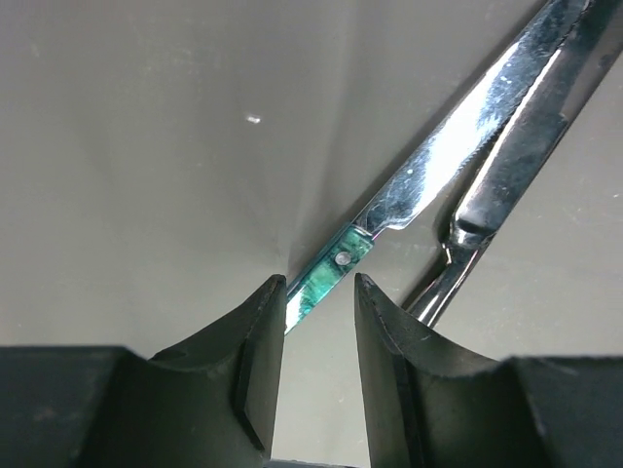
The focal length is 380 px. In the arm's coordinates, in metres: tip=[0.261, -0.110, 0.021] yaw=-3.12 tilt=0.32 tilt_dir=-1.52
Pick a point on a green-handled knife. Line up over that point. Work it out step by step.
Green-handled knife: pixel (330, 273)
Spot straight below the gripper: (319, 276)
Error right in the picture ≈ 0.005 m
Error up in the picture ≈ 0.002 m
Picture right, in the arm's axes = (cos(yaw), sin(yaw)) = (cos(-3.12), sin(-3.12)) = (-1.000, -0.022)
Picture up, in the arm's axes = (-sin(yaw), cos(yaw)) = (0.022, -1.000)
Move = error right × picture right + error up × picture up = 0.005 × (-1.000, -0.022) + 0.002 × (0.022, -1.000) = (-0.005, -0.002) m
Goal = tip + move = (0.261, -0.110) + (-0.005, -0.002) = (0.256, -0.112) m
Length of the move = √((-0.005)² + (-0.002)²) = 0.005 m
Lined up before the move (within 0.02 m)? 0.005 < 0.02, so yes
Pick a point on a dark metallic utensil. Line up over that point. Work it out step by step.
Dark metallic utensil: pixel (500, 165)
Spot straight below the gripper: (319, 276)
Error right in the picture ≈ 0.062 m
Error up in the picture ≈ 0.047 m
Picture right, in the arm's axes = (cos(yaw), sin(yaw)) = (cos(-3.12), sin(-3.12)) = (-1.000, -0.022)
Picture up, in the arm's axes = (-sin(yaw), cos(yaw)) = (0.022, -1.000)
Move = error right × picture right + error up × picture up = 0.062 × (-1.000, -0.022) + 0.047 × (0.022, -1.000) = (-0.061, -0.048) m
Goal = tip + move = (0.261, -0.110) + (-0.061, -0.048) = (0.200, -0.158) m
Length of the move = √((-0.061)² + (-0.048)²) = 0.078 m
Lined up before the move (within 0.02 m)? 0.078 ≥ 0.02, so no
